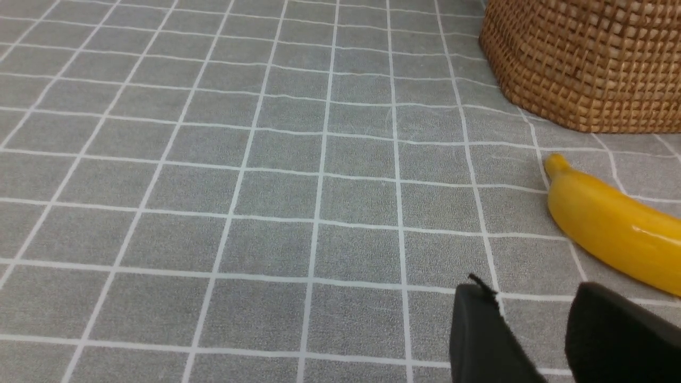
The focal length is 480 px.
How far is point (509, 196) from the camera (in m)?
0.29
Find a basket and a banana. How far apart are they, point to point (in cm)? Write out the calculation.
Basket: pixel (582, 53), depth: about 30.8 cm
Banana: pixel (628, 233), depth: about 23.8 cm
Offset in the image plane: about 11.0 cm
Depth offset = 30.8 - 23.8 = 7.0 cm
Straight-line distance = sqrt(offset in the image plane^2 + depth offset^2) = sqrt(11.0^2 + 7.0^2) = 13.0 cm
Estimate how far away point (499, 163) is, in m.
0.31
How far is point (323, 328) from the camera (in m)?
0.22
